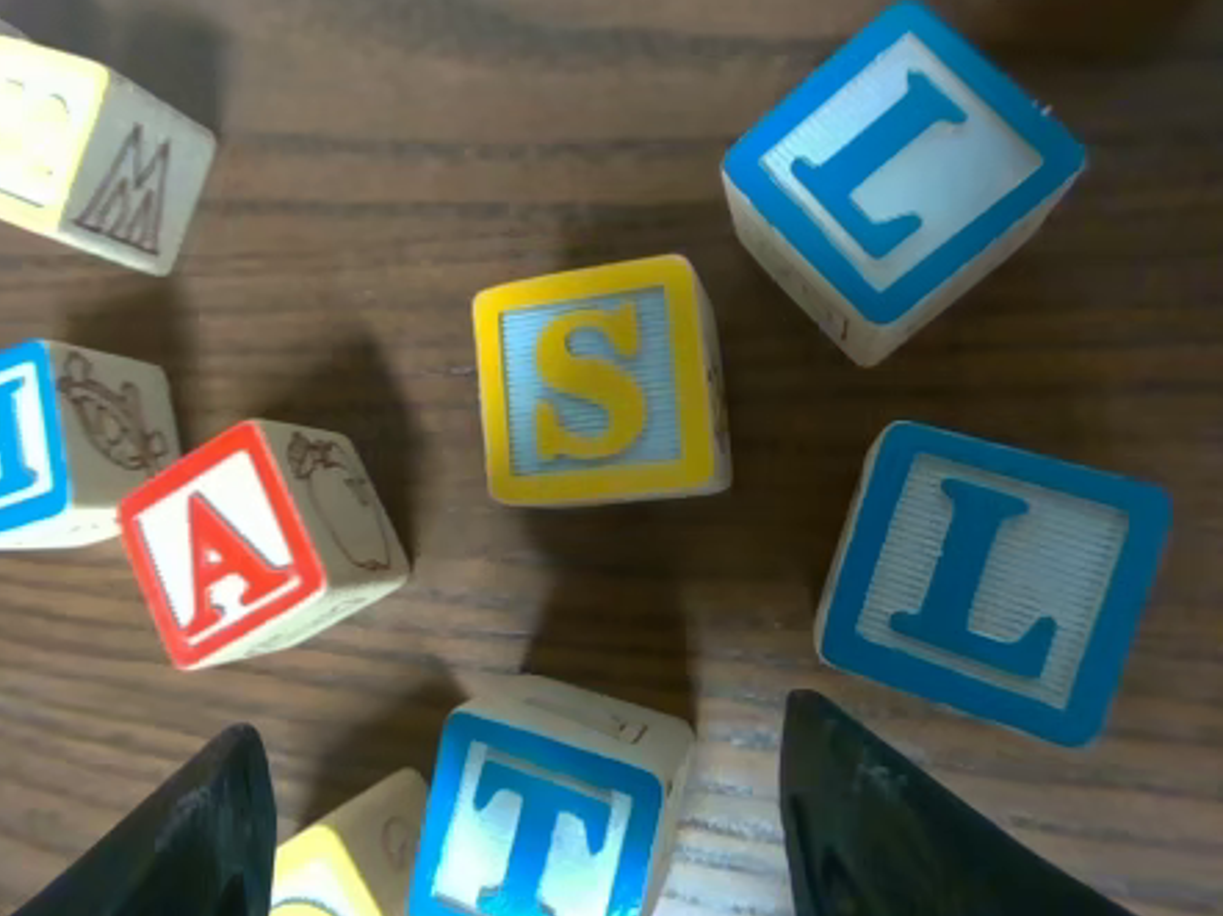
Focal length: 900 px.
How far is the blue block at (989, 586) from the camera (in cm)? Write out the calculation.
Real span ≈ 2.9 cm
Opposite edges: (950, 704), (1033, 454)
Span in pixels = √((1033 - 950)² + (704 - 454)²) = 263 px
Depth = focal length × real span / span in pixels = 900 × 2.9 / 263 = 9.9 cm
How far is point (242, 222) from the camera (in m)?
0.172
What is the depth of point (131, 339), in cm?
17.9
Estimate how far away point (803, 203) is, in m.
0.110
